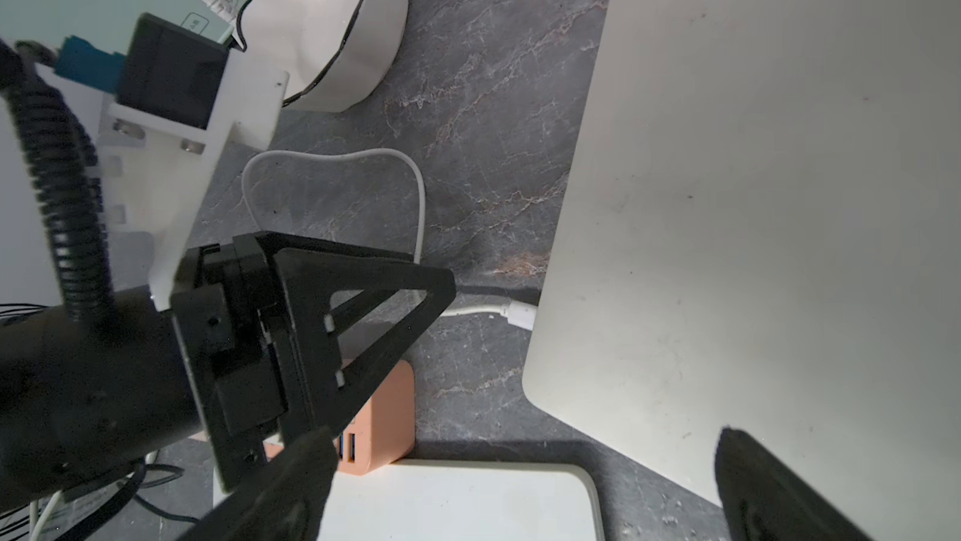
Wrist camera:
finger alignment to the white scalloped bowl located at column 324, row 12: left by 15.7 centimetres, up by 8.4 centimetres
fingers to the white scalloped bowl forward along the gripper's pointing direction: 27.7 centimetres
